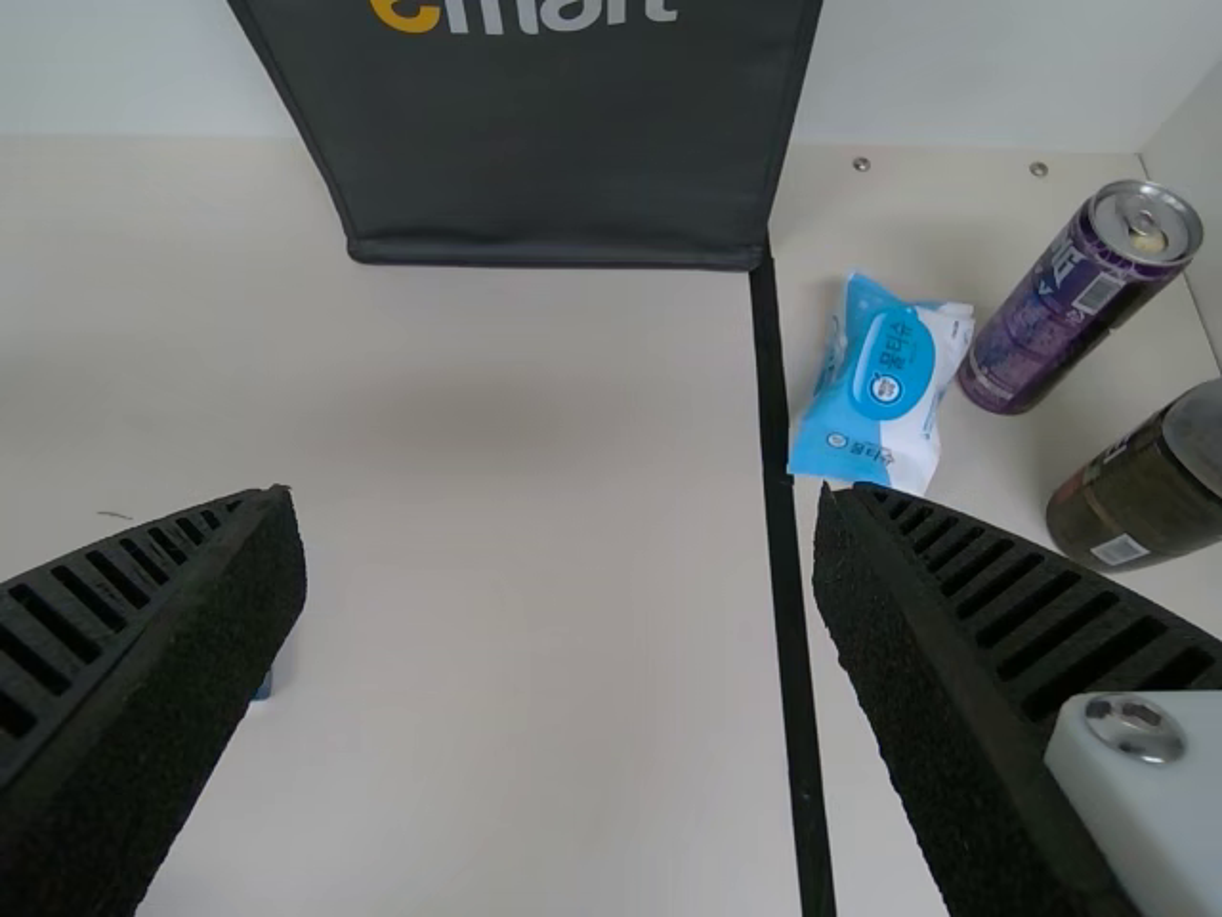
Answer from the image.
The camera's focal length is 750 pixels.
Q: Set the gripper width for the purple can: how wide is it? No need to be exact.
A: 5 cm
Q: Please tell me whether the black strip seen at <766, 316> or the purple can is farther from the camera.
A: the black strip
